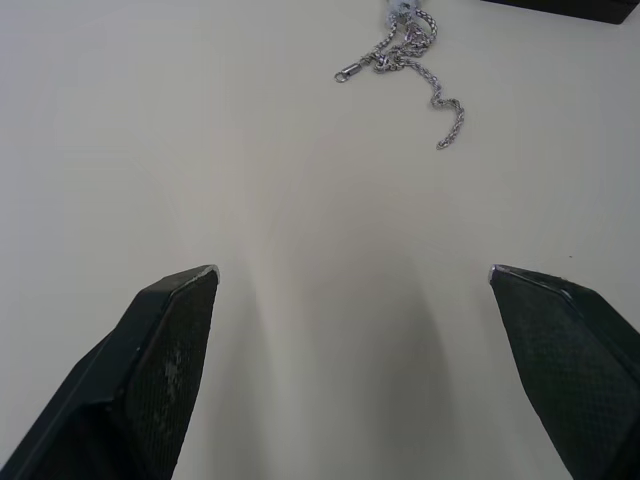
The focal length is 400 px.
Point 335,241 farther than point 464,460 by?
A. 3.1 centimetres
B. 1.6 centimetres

A. 3.1 centimetres

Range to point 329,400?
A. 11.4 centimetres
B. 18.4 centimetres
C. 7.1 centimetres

A. 11.4 centimetres

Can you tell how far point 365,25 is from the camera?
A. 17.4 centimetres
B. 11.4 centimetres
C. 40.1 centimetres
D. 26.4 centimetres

A. 17.4 centimetres

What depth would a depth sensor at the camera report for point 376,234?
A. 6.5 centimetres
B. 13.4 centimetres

B. 13.4 centimetres

